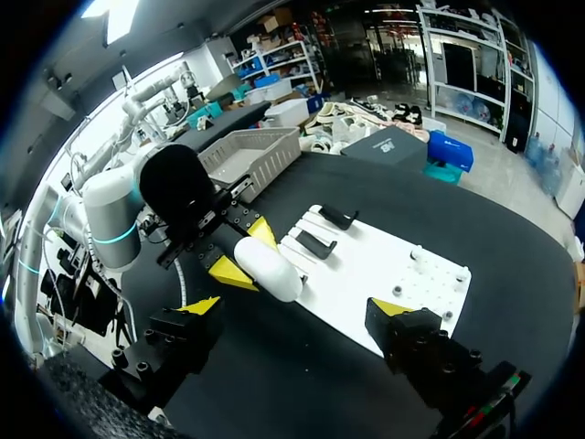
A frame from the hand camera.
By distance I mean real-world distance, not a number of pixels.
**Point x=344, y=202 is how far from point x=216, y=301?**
Around 11.8 inches.

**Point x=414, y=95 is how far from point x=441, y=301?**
Around 157.6 inches.

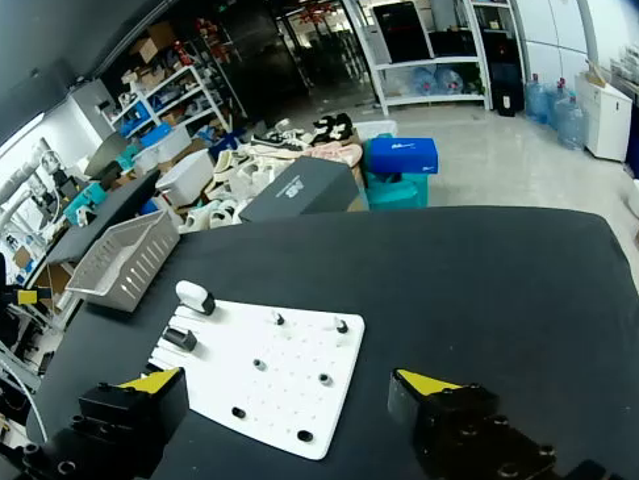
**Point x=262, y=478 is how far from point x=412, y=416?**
Around 8.3 inches.

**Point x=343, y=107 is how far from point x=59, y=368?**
Around 151.1 inches.

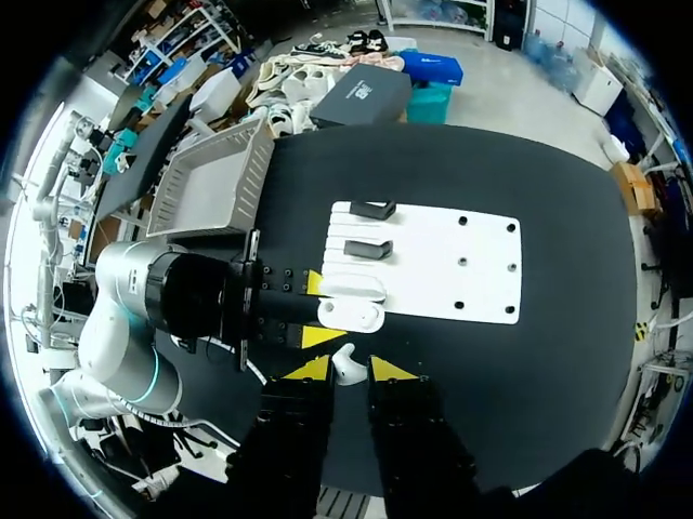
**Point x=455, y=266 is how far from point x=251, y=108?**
Around 42.1 inches.

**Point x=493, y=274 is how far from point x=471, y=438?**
Around 10.3 inches.

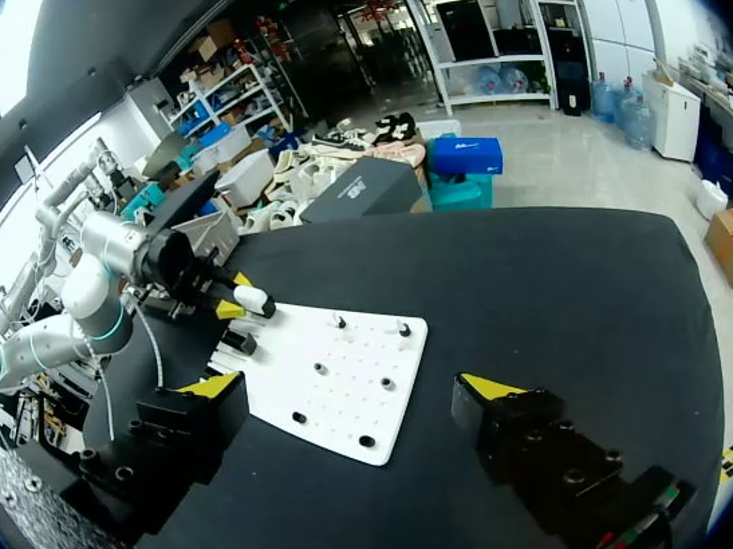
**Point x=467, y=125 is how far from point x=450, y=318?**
Around 102.2 inches.

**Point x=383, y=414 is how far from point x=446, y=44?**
Around 121.1 inches.

